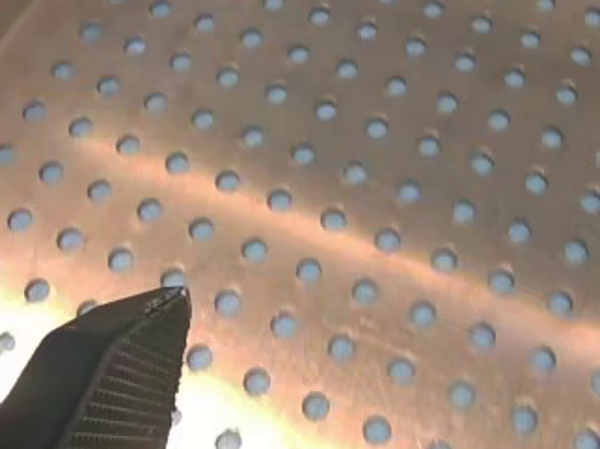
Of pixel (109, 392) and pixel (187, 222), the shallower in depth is pixel (109, 392).
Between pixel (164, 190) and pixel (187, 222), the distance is 0.5 inches.
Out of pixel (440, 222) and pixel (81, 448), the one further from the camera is pixel (440, 222).
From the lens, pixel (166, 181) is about 8.6 inches away.
